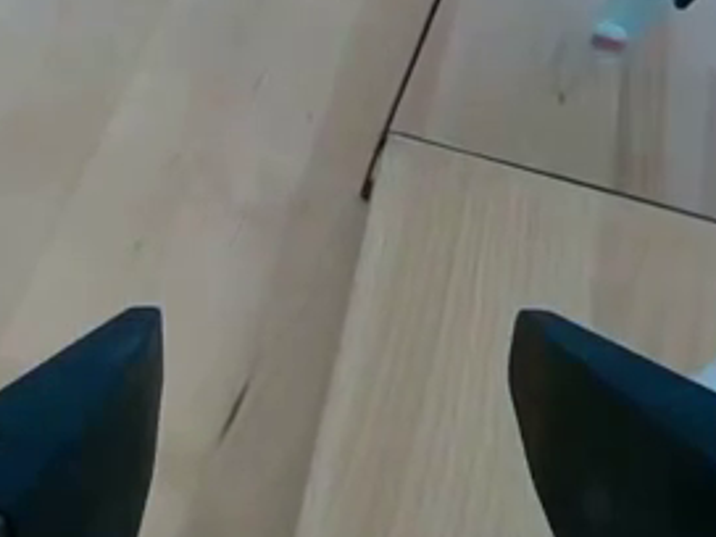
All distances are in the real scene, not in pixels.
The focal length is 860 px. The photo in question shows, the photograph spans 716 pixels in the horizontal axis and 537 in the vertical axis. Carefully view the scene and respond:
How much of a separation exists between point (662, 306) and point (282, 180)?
169mm

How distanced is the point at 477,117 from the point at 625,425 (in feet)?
1.191

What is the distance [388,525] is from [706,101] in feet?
0.996

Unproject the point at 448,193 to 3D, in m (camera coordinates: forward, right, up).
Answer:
(0.353, 0.036, 0.031)

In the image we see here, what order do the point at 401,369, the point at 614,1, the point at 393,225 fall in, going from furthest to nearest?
the point at 614,1, the point at 393,225, the point at 401,369

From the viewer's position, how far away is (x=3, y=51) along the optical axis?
39.3 cm

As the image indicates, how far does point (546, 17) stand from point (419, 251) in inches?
8.05

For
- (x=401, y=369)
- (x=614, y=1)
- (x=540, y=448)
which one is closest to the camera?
(x=540, y=448)

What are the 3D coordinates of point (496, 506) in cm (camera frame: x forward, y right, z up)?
(30.3, 4.6, -8.1)

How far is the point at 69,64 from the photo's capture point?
397mm

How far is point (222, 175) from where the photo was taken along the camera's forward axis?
38.9 cm

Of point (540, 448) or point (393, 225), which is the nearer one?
point (540, 448)

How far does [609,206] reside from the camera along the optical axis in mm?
367

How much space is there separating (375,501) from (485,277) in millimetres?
98

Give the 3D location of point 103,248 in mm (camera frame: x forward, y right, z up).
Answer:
(360, -110, 9)

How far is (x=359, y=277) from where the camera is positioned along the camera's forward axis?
32.9 centimetres

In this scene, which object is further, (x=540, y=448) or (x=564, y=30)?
(x=564, y=30)

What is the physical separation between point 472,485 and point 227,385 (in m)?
0.105

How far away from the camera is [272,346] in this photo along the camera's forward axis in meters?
0.358

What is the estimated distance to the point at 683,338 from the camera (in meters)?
0.346

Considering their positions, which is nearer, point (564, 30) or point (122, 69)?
point (122, 69)

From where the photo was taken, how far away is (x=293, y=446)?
1.122 feet

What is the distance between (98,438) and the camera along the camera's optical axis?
0.255 feet
